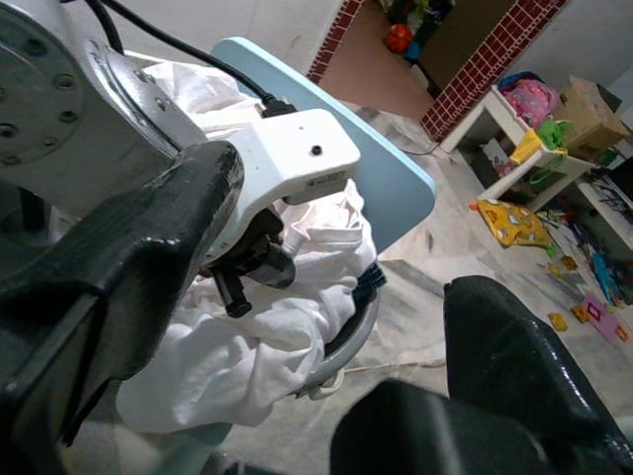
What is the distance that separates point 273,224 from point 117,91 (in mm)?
101

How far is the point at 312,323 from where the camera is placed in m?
0.301

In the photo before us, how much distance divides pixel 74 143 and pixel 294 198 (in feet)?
0.289

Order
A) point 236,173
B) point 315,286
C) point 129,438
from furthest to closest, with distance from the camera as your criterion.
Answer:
point 129,438 → point 315,286 → point 236,173

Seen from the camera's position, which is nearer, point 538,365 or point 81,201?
point 538,365

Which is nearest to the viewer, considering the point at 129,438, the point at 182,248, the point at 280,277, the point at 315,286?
the point at 182,248

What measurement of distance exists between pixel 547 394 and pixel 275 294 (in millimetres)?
259

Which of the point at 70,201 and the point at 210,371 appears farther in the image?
the point at 210,371

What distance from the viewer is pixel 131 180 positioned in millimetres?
152

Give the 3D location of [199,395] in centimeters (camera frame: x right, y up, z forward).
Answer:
(-7.6, -10.8, 26.7)

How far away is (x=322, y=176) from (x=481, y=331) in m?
0.111

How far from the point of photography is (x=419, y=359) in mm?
1049

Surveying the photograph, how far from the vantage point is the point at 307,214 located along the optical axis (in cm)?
33.9

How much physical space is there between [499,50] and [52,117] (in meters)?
1.819

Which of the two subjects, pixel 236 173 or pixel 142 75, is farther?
pixel 142 75

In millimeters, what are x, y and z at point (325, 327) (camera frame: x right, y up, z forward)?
(9, -73, 315)

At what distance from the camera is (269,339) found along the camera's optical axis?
28.0 cm

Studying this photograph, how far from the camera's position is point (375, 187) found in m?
0.508

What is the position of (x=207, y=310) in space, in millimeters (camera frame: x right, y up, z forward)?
(-76, -55, 288)

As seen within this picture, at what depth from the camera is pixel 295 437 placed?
81.2 centimetres

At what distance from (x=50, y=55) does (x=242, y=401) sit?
0.732ft

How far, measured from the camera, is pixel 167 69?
0.362 metres

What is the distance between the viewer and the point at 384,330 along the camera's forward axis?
105.4 centimetres
